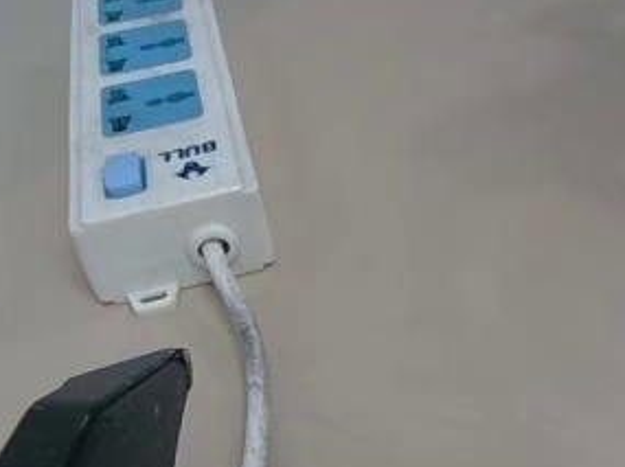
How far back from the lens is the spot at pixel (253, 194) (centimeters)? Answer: 24.8 cm
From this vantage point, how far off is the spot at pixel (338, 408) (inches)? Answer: 8.9 in
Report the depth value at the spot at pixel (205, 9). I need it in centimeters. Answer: 32.4 cm
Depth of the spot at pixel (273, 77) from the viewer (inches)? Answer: 13.8 in
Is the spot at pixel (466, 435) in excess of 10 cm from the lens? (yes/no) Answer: yes
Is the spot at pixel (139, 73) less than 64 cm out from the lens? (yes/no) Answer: yes
